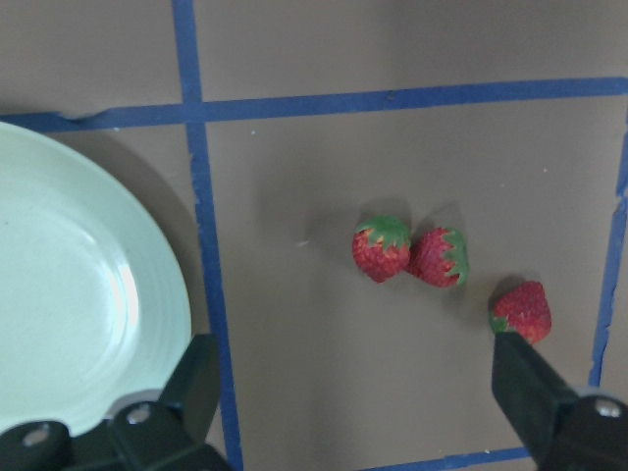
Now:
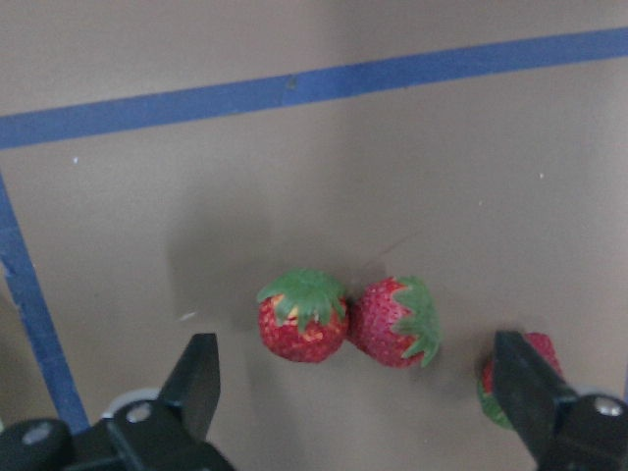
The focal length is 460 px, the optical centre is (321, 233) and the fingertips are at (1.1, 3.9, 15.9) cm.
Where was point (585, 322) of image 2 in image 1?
[568, 277]
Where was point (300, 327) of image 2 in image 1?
[384, 249]
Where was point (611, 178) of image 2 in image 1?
[591, 176]
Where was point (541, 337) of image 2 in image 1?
[536, 285]
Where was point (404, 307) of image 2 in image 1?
[449, 244]
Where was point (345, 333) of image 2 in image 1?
[408, 259]
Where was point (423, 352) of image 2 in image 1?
[459, 274]
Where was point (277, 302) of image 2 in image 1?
[369, 233]
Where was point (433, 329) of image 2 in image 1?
[466, 261]
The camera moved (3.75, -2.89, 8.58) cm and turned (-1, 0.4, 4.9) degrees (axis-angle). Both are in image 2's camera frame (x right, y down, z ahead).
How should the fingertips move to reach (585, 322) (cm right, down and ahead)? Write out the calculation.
Same point in image 1: (568, 277)
Lens distortion: small
With the camera's turn undone = (568, 277) rotated by (1, -0.4, -4.9) degrees = (566, 248)
Shift in y = 248 - 322 = -74 px
Pixels from centre = 248 - 233 = 15 px
Depth = (focal length * move down - pixels from centre * move ahead) / shift = (460 * (-2.89) - 15 * 8.58) / (-74) = (-1329.4 - 128.7) / (-74) = -1458.1 / (-74) = 19.7 cm
Right of the camera = (x - centre x) * depth / focal length = (585 - 321) * 19.7 / 460 = 11.3 cm
Down from the camera = (y - centre y) * depth / focal length = (322 - 233) * 19.7 / 460 = 3.8 cm
Offset = (right, down, depth) - fingertips = (11.3, 3.8, 19.7) - (1.1, 3.9, 15.9) = (10.2, -0.1, 3.8) cm
Is that point where the fingertips would close? no
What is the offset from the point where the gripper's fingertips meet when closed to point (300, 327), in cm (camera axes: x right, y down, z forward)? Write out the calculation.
Same point in image 1: (384, 249)
Lens distortion: small
With the camera's turn undone = (384, 249) rotated by (1, -0.4, -4.9) degrees = (382, 236)
Shift in y = 236 - 327 = -91 px
Pixels from centre = 236 - 233 = 3 px
Depth = (focal length * move down - pixels from centre * move ahead) / shift = (460 * (-2.89) - 3 * 8.58) / (-91) = (-1329.4 - 25.74) / (-91) = -1355.14 / (-91) = 14.9 cm
Right of the camera = (x - centre x) * depth / focal length = (300 - 321) * 14.9 / 460 = -0.7 cm
Down from the camera = (y - centre y) * depth / focal length = (327 - 233) * 14.9 / 460 = 3.0 cm
Offset = (right, down, depth) - fingertips = (-0.7, 3.0, 14.9) - (1.1, 3.9, 15.9) = (-1.8, -0.9, -1.0) cm
Is that point where the fingertips would close? maybe
